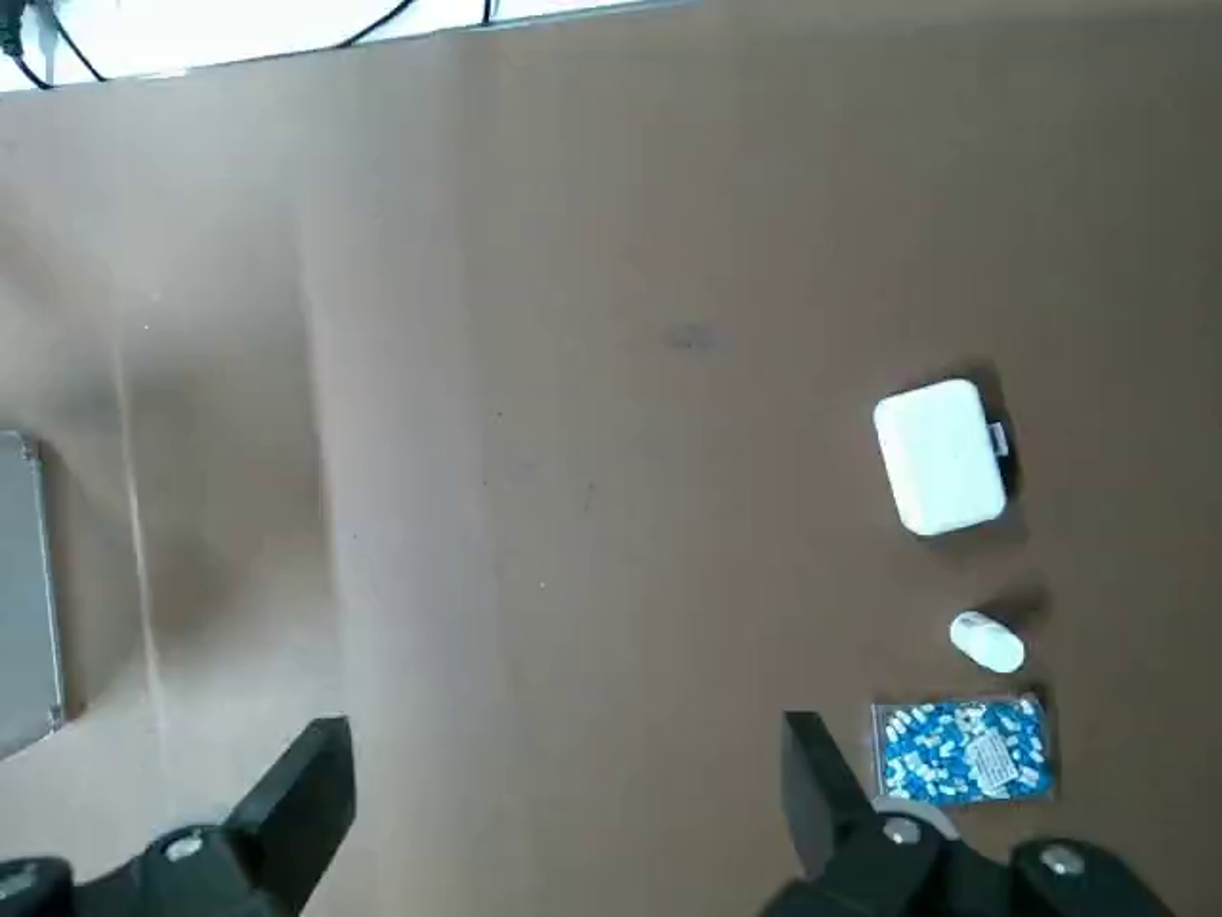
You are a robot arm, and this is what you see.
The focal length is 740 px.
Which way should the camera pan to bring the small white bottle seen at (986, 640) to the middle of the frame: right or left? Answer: right
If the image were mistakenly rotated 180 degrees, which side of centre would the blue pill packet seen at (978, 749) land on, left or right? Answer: left
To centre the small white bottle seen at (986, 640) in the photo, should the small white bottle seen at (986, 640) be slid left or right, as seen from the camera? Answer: left
